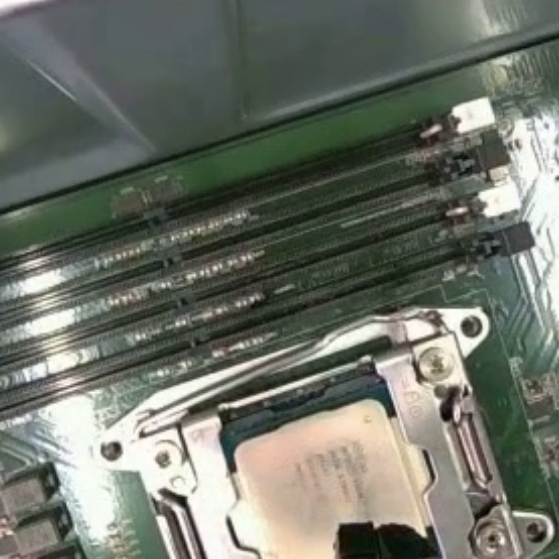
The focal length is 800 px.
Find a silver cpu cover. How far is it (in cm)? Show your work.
Position in the image: (249, 525)
Edges: (163, 536), (485, 436)
Apparent size = sqrt((485 - 163)**2 + (536 - 436)**2) = 337 px
Real size ~ 8.2 cm
Depth = focal length * real size / apparent size = 800 * 8.2 / 337 = 19.5 cm
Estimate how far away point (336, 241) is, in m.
0.20
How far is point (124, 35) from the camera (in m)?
0.10
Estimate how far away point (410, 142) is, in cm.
19.8
